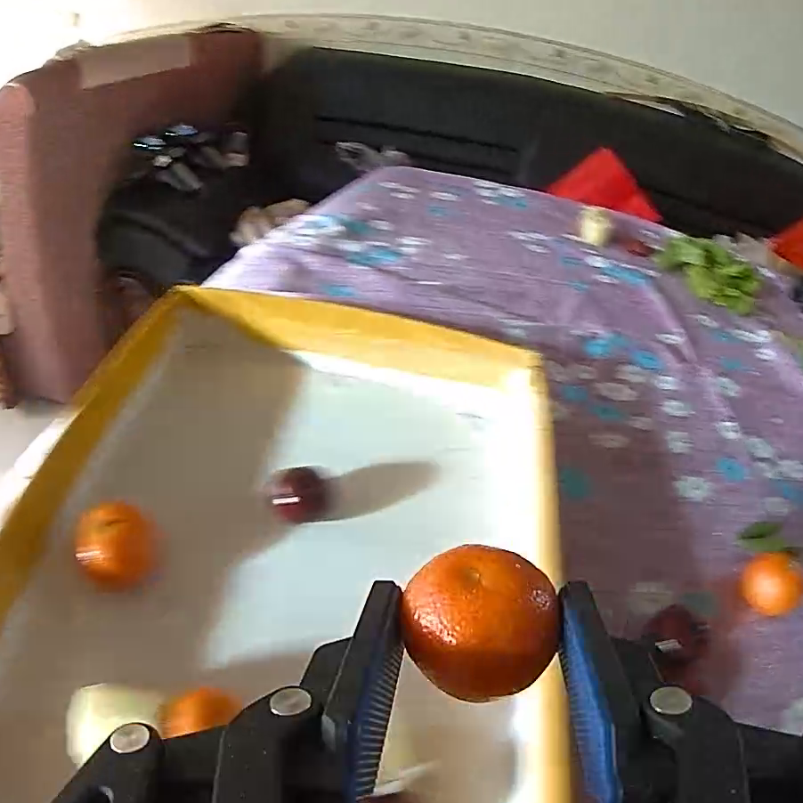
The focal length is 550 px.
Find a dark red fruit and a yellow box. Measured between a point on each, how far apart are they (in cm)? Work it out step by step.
Dark red fruit: pixel (298, 494), depth ~ 23.3 cm
Yellow box: pixel (545, 478), depth ~ 24.9 cm
Offset across the image ~ 11.0 cm
Depth offset = 24.9 - 23.3 = 1.6 cm
Distance = sqrt(offset across the image**2 + depth offset**2) = sqrt(11.0**2 + 1.6**2) = 11.1 cm
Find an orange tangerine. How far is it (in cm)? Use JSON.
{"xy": [481, 623], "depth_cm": 10.9}
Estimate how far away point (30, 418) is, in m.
1.15
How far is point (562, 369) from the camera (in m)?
0.39
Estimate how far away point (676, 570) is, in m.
0.28
